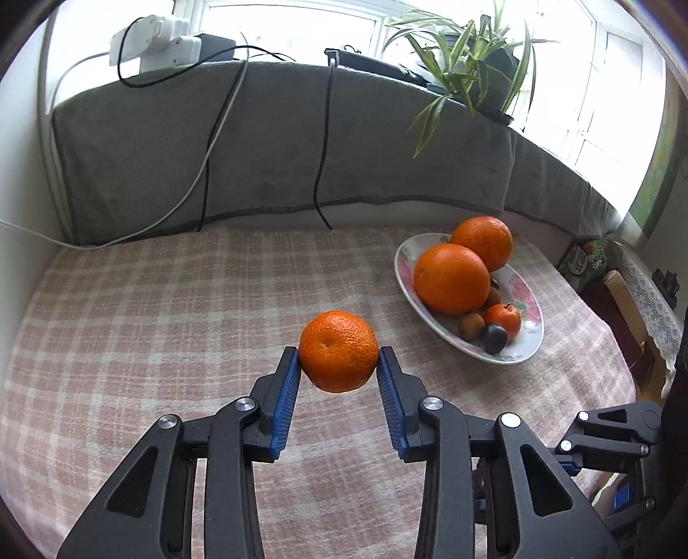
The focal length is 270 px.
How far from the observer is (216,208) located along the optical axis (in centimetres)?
28.3

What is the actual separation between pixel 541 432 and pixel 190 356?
30.7cm

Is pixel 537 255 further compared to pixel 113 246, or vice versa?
pixel 537 255

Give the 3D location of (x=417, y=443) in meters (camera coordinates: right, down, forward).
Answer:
(0.024, 0.047, 0.066)

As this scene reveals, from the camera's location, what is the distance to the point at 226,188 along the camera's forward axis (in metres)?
0.272

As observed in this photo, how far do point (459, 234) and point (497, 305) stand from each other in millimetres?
83

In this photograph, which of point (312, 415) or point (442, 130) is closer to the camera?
point (312, 415)

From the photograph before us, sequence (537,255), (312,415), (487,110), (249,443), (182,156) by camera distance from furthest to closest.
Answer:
(537,255)
(487,110)
(182,156)
(312,415)
(249,443)

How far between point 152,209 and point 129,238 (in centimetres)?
5.3

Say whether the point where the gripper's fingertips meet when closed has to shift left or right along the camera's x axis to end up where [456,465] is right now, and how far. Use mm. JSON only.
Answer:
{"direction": "right", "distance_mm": 30}

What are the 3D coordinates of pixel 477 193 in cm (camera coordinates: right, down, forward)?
(20.5, -13.6, 33.5)

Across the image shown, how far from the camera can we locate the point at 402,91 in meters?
0.239

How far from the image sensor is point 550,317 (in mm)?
279

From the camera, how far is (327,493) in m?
0.122

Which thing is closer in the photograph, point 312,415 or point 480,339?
point 312,415

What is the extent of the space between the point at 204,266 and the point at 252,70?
0.207 m

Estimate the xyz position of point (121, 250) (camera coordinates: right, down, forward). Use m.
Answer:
(-0.256, -0.041, 0.232)

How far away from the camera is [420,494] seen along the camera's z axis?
0.412ft

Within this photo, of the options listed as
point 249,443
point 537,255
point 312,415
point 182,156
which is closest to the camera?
point 249,443

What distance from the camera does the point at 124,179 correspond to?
21.5 cm

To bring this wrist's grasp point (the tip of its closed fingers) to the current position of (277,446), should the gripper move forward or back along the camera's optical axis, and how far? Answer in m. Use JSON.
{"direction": "back", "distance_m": 0.062}

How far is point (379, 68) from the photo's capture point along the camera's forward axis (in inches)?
11.58

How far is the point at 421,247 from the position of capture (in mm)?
283

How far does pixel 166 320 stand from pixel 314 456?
16.1cm

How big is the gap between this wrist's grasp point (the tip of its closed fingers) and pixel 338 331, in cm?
2.6

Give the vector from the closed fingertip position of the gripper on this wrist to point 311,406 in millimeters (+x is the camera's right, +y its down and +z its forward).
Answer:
(-18, 48, 36)

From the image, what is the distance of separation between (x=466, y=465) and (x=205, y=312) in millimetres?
213
